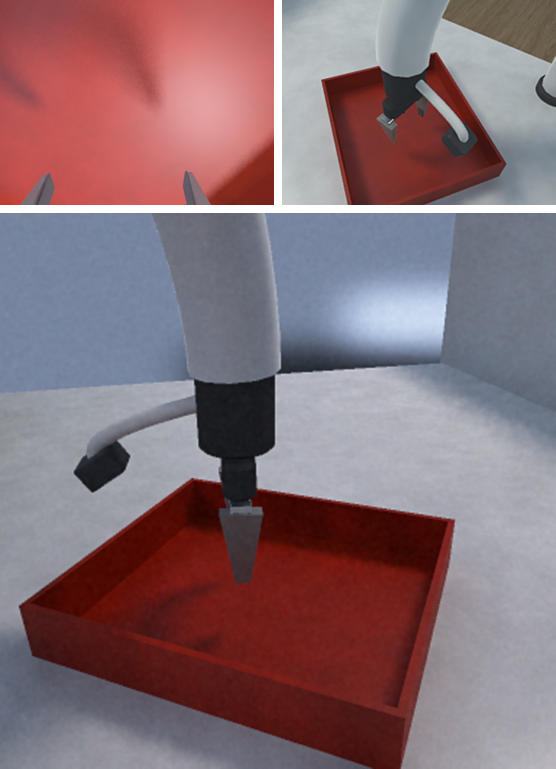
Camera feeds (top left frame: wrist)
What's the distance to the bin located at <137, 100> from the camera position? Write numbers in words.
Fifteen centimetres.
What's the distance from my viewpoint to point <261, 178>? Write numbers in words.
Nineteen centimetres.
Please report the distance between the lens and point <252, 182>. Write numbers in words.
Nineteen centimetres.
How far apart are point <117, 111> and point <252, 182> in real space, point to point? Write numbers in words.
Thirteen centimetres.
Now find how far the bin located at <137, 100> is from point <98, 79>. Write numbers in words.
Three centimetres.
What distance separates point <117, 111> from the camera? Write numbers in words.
Fifteen centimetres.
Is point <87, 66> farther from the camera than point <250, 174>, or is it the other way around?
Point <250, 174>.
